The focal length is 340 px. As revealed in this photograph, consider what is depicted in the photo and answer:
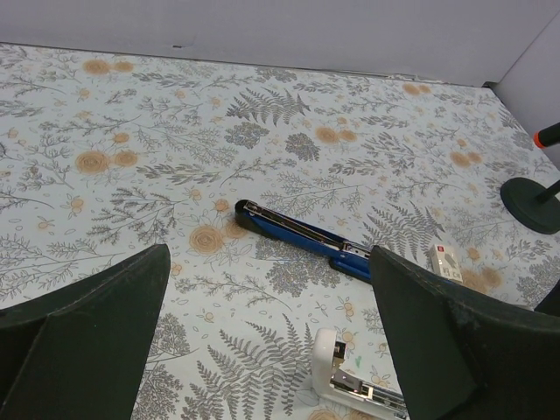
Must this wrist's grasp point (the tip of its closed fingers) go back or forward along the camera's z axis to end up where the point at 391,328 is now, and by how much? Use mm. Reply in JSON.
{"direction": "back", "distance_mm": 25}

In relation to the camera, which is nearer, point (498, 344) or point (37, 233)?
point (498, 344)

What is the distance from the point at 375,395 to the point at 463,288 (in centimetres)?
28.9

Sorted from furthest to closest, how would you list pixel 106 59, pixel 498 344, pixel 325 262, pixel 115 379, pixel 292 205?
pixel 106 59 → pixel 292 205 → pixel 325 262 → pixel 115 379 → pixel 498 344

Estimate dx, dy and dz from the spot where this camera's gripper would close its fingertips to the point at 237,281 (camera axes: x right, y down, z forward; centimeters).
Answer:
(-3.9, 6.0, 24.3)

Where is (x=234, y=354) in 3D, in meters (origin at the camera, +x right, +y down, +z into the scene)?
(-0.039, 0.144, 0.347)

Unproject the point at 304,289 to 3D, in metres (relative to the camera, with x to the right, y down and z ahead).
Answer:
(0.038, 0.090, 0.407)

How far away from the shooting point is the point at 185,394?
0.32 metres

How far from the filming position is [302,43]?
667mm

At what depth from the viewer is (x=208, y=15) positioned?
1.922 feet

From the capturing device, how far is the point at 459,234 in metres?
0.52

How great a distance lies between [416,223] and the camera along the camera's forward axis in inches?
20.11

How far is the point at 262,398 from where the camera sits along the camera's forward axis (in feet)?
1.08

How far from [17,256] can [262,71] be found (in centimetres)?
49.2

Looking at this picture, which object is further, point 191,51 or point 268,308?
point 191,51

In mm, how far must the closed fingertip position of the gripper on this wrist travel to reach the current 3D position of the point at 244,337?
240

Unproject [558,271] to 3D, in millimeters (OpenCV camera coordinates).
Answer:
(442, 91, 525)

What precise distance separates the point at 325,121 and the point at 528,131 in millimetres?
545

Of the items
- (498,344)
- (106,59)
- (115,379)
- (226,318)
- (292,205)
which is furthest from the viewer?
(106,59)

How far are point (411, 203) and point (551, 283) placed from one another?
236 millimetres

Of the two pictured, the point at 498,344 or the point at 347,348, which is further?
the point at 347,348

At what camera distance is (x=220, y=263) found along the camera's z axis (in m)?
0.40

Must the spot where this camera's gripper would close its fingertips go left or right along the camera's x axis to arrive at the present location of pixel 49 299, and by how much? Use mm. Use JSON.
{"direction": "left", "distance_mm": 55}

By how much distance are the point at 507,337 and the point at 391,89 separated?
73.7 cm

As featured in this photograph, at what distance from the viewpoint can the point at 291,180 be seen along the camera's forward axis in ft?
1.64

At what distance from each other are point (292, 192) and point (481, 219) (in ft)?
1.05

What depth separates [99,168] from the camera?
0.43m
